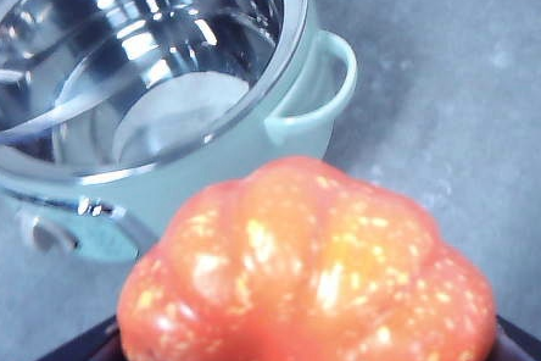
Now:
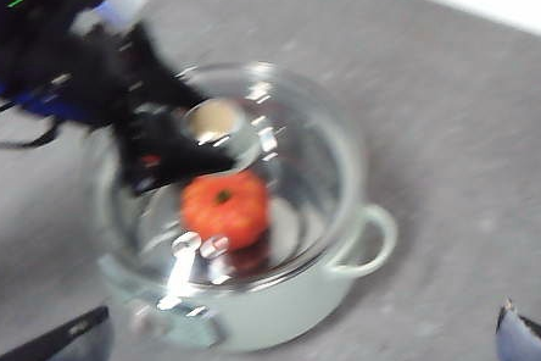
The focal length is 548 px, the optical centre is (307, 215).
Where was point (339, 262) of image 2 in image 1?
[286, 113]
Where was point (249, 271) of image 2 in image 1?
hidden
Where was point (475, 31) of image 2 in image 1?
out of view
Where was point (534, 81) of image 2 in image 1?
out of view
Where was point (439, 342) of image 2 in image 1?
[445, 213]
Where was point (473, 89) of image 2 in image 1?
out of view
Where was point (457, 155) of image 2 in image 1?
out of view
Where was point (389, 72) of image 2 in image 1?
out of view
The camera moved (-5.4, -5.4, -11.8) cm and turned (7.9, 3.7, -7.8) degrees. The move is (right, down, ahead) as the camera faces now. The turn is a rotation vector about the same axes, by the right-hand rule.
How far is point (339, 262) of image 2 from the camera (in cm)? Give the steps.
Match in image 1: (286, 113)
Lens distortion: small
Without the rotation = (286, 113) rotated by (-7.9, -3.7, 7.8) degrees = (260, 185)
Shift in x = 260 - 339 = -79 px
Pixels from centre = 260 - 307 = -47 px
Depth = (focal length * move right - pixels from centre * move ahead) / shift = (548 * (-5.4) - (-47) * (-11.8)) / (-79) = (-2959.2 - 554.6) / (-79) = -3513.8 / (-79) = 44.5 cm
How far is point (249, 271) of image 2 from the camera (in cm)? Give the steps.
Match in image 1: hidden, so can't triangulate
Estimated depth: about 52.2 cm
